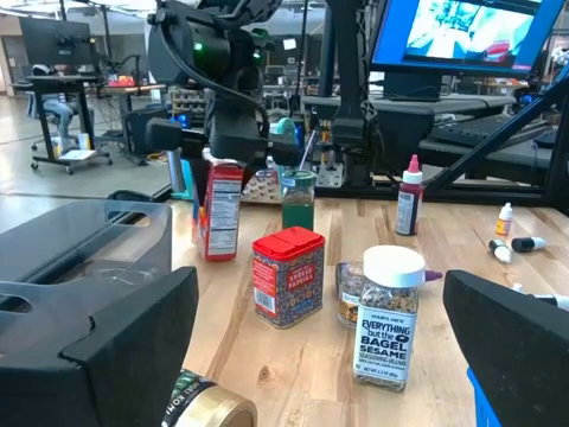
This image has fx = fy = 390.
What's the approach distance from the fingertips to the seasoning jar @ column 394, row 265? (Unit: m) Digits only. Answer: 0.172
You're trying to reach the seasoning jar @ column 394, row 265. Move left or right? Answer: right
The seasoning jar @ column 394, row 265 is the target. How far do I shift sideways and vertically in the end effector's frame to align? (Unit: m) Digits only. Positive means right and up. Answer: (0.072, -0.081)
